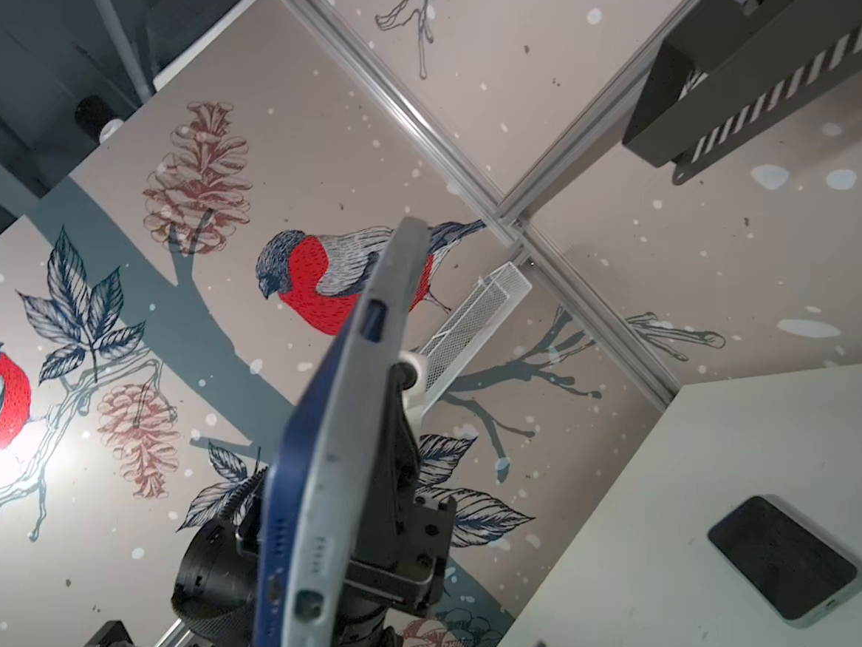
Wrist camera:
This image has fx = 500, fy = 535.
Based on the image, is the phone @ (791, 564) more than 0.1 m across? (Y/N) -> N
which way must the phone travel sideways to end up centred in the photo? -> left
